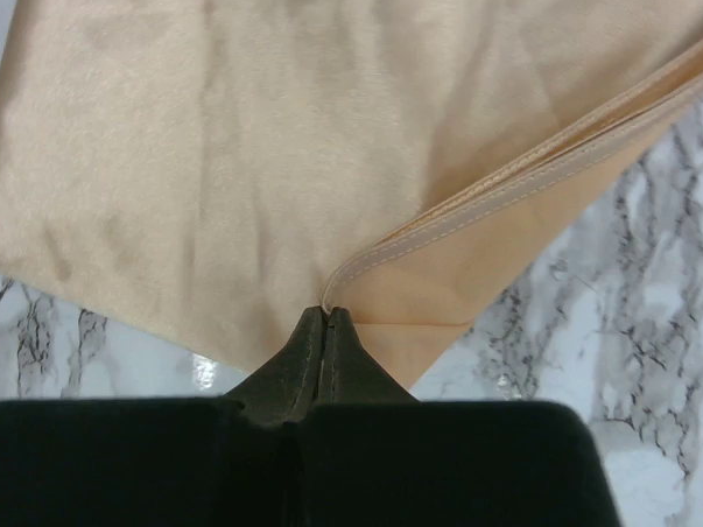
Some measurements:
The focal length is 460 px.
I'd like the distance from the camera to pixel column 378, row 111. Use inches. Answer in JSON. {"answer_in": 6.8}
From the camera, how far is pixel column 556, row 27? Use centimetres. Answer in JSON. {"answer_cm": 16.7}
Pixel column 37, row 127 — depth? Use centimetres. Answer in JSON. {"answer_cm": 17.2}
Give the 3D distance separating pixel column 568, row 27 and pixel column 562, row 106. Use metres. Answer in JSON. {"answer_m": 0.028}
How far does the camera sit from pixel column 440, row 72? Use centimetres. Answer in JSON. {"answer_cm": 16.8}
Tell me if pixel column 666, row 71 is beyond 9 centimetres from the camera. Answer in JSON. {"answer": true}
